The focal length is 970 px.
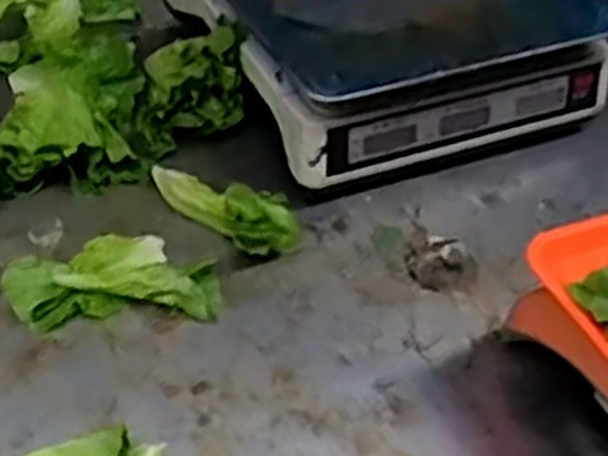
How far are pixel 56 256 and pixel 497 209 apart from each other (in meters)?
0.388

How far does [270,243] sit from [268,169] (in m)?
0.108

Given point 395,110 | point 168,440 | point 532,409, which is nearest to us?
point 168,440

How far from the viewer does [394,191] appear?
2.826 feet

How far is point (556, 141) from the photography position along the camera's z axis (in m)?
0.952

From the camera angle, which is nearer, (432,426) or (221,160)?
(432,426)

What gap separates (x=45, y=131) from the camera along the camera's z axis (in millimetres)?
808

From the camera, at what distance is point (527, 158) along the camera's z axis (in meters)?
0.919

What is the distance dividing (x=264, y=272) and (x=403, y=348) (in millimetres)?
127

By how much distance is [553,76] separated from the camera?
0.909m

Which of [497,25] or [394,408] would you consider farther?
[497,25]

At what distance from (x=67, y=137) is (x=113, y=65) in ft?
0.423

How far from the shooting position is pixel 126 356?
705mm

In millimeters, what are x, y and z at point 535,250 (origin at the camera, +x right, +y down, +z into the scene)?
(150, 15, 651)

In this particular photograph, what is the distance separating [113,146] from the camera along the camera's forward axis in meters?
0.829

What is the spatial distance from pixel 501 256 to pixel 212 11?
345mm

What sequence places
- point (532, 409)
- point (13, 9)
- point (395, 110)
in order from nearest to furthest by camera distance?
point (532, 409)
point (395, 110)
point (13, 9)

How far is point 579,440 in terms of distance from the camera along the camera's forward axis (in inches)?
28.39

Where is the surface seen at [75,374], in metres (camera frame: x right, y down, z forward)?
(-0.165, 0.106, 0.687)

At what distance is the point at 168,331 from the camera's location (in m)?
0.728

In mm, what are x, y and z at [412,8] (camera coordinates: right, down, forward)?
(95, -194, 887)

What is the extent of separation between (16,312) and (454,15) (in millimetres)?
462
